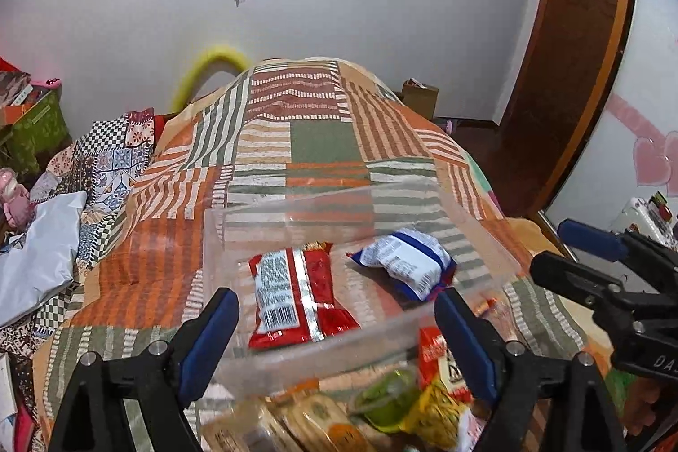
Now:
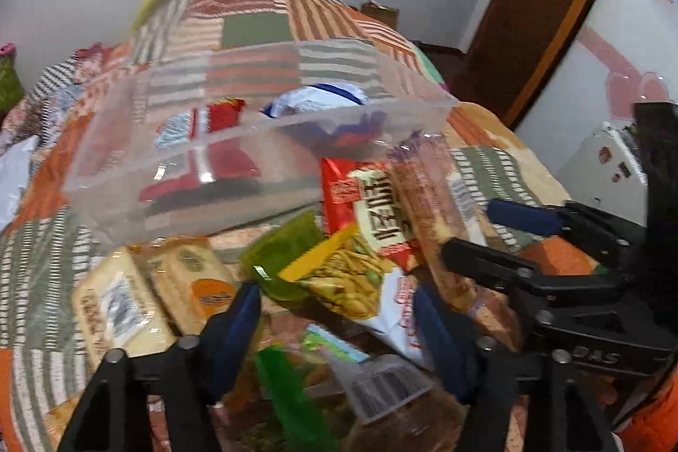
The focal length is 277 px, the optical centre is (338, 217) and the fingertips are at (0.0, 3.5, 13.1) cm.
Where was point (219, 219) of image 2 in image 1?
[328, 366]
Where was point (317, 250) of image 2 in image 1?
[420, 405]
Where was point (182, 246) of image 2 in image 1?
[310, 399]
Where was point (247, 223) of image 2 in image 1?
[351, 369]
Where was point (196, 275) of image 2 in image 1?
[327, 422]
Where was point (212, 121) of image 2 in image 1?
[309, 270]
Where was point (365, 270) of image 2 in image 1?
[449, 415]
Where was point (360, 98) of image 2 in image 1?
[439, 255]
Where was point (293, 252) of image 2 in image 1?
[402, 407]
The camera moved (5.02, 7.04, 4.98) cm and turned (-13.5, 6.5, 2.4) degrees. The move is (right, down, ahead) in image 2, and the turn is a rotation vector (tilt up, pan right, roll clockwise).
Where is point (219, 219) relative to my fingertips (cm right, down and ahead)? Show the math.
Same point in image 1: (328, 366)
Lens distortion: too large to triangulate
Depth ≈ 16.6 cm
Right of the camera ≈ -7.6 cm
Down from the camera ≈ 0.1 cm
From the fingertips = (right, down, depth) - fingertips = (-7.6, 0.1, 16.6) - (0.0, 3.5, 13.1) = (-7.6, -3.4, 3.5) cm
Between the fingers? no
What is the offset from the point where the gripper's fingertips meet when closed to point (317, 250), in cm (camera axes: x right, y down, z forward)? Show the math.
Same point in image 1: (420, 405)
Lens distortion: too large to triangulate
Depth ≈ 12.6 cm
Right of the camera = (x - centre x) * depth / focal length = (317 - 338) * 12.6 / 277 = -1.0 cm
Down from the camera = (y - centre y) * depth / focal length = (250 - 217) * 12.6 / 277 = 1.5 cm
From the fingertips = (right, down, depth) - fingertips = (-1.0, 1.5, 12.6) - (0.0, 3.5, 13.1) = (-1.0, -2.0, -0.5) cm
Between the fingers? no
